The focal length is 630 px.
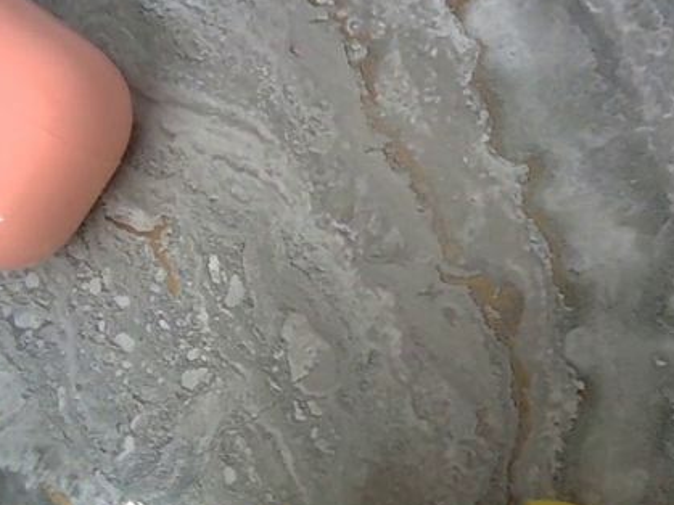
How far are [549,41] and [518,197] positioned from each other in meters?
0.026

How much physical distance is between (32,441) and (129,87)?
7.0 cm

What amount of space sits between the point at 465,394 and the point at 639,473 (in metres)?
0.028

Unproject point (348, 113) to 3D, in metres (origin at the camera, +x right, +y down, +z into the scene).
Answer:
(0.002, -0.024, 0.110)

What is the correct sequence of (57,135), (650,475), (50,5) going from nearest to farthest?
1. (650,475)
2. (57,135)
3. (50,5)

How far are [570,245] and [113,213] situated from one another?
0.274ft

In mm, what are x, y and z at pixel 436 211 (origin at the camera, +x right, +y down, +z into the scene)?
(16, -7, 103)

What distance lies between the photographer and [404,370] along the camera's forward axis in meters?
0.101

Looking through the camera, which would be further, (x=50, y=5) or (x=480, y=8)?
(x=50, y=5)

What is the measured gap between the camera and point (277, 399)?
10.8 centimetres

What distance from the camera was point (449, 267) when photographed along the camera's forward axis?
0.330ft

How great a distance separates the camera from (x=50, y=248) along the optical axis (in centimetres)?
11.7

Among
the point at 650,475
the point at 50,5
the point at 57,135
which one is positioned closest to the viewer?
the point at 650,475

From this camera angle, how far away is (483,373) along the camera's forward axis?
0.317ft

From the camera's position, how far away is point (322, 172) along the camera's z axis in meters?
0.110

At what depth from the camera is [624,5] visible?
0.316 ft

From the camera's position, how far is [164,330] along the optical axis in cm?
11.7

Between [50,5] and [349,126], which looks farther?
[50,5]

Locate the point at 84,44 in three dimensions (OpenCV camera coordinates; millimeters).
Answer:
(-43, -35, 114)

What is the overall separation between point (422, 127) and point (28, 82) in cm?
6.4

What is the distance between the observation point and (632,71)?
0.095 m

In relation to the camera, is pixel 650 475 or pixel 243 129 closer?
pixel 650 475
